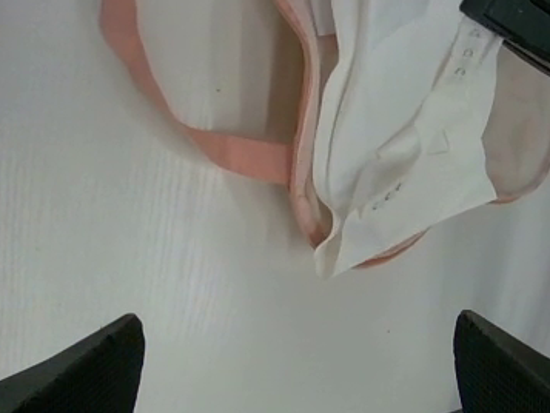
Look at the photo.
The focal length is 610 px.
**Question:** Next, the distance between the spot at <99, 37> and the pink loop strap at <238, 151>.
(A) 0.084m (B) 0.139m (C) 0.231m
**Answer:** (A) 0.084m

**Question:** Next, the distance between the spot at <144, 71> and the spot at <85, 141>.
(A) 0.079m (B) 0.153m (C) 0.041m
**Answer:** (C) 0.041m

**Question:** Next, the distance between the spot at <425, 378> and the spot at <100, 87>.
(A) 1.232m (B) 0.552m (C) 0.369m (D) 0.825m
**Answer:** (C) 0.369m

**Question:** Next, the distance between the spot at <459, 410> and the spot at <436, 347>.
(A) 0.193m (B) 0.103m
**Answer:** (B) 0.103m

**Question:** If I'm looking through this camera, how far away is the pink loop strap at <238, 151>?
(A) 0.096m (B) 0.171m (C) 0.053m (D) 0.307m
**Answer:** (D) 0.307m

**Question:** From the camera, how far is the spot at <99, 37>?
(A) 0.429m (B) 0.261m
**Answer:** (B) 0.261m

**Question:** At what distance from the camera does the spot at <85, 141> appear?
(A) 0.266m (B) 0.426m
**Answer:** (A) 0.266m

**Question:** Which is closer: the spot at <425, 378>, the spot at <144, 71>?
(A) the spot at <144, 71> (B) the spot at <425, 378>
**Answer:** (A) the spot at <144, 71>

